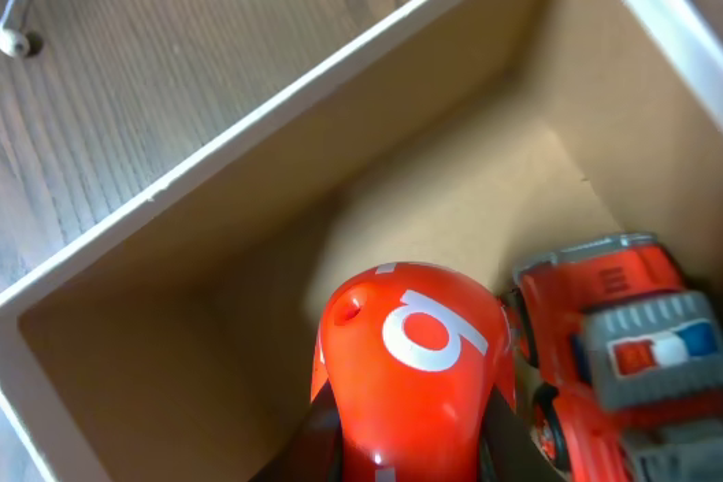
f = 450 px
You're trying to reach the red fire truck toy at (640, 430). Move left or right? right
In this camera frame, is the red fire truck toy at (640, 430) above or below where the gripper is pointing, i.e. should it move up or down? down
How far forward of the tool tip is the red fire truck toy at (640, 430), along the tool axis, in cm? 2.5
